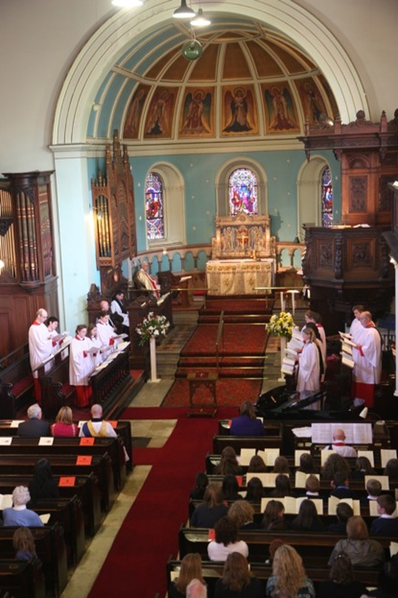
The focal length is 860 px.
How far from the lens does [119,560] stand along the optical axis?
1073 centimetres

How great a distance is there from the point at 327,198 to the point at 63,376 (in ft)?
38.4

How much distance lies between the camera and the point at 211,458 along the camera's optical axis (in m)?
11.9

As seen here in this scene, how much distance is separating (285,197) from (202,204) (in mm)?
2615

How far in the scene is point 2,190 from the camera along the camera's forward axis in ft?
59.1

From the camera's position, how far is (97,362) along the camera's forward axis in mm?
16922

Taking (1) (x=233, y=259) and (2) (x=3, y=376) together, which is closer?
(2) (x=3, y=376)

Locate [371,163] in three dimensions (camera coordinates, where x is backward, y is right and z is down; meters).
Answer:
(-17.80, 3.57, -2.80)

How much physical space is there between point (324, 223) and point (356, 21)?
28.5 feet

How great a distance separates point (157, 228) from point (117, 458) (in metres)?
14.7

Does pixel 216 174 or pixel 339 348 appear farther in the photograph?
pixel 216 174

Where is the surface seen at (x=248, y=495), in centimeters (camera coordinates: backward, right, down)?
(-989, 57, 226)

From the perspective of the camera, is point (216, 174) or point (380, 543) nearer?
point (380, 543)

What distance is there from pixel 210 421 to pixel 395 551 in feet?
27.0

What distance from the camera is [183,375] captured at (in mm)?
19094

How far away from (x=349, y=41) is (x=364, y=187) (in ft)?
10.1

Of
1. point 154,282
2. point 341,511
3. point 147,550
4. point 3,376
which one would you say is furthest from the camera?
point 154,282

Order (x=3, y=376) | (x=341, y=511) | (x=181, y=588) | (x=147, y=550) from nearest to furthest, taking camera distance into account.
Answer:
(x=181, y=588) < (x=341, y=511) < (x=147, y=550) < (x=3, y=376)

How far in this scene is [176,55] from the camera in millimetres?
23375

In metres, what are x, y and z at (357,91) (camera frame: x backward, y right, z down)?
(-18.02, 3.33, -4.35)

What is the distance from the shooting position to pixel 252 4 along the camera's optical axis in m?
18.4

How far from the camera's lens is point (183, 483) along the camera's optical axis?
13.2m

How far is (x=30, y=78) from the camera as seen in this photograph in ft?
63.0
